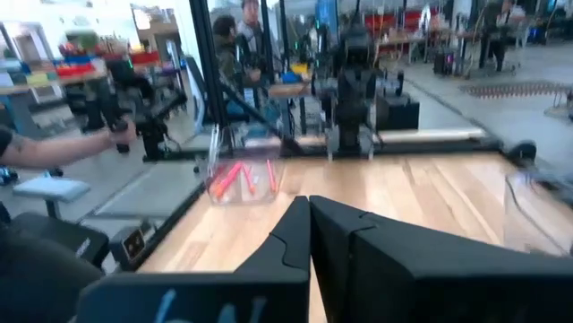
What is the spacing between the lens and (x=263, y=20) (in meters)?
2.568

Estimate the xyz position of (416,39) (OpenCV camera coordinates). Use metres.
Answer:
(2.303, -2.119, 5.031)

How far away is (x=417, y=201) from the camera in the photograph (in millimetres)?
565

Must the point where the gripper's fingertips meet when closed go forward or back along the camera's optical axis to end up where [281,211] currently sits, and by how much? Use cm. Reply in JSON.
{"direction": "forward", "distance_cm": 47.7}

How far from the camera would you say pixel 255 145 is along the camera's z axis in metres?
0.879

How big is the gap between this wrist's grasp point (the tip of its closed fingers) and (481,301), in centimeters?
7.5

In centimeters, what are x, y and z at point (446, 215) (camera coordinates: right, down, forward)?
(28.7, 9.5, 51.3)

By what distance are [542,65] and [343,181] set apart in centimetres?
616.2

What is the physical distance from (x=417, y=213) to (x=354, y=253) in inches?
20.46

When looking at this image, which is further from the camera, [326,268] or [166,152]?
[166,152]

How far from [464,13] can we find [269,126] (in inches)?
215.51

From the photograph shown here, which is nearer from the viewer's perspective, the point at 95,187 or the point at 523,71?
the point at 95,187

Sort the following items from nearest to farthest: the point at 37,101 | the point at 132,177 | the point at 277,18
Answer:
the point at 277,18 → the point at 132,177 → the point at 37,101

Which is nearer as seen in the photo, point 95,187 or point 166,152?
point 166,152

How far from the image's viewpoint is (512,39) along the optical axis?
4779 mm

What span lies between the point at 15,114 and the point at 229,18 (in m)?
2.300

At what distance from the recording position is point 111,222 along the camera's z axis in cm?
220.8

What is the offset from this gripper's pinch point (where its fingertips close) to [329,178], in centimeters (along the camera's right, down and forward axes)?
(9.8, 2.0, 59.0)

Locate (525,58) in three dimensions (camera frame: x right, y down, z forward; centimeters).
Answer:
(433.8, -184.9, 516.7)

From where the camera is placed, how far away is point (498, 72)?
194.92 inches

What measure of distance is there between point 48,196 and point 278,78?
2.000m

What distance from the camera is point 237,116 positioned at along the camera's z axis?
860mm

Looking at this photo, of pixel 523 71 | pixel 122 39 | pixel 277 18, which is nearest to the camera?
pixel 277 18

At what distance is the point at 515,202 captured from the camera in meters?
0.525

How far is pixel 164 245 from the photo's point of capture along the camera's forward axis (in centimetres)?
52.5

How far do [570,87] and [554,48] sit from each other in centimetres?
203.3

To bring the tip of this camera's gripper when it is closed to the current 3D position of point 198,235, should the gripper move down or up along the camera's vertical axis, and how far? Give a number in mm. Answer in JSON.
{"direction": "down", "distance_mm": 118}
